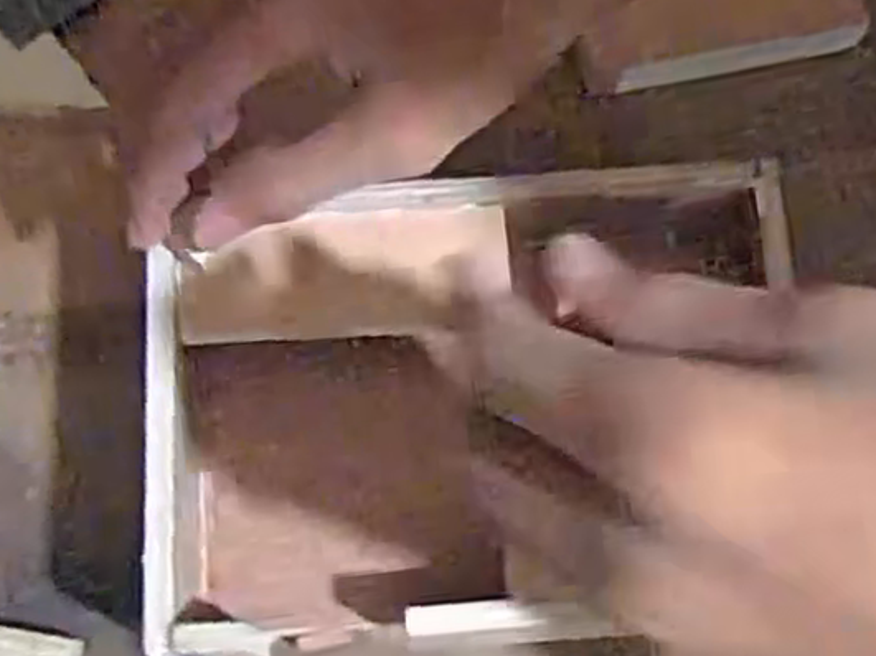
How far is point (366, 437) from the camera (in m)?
0.356
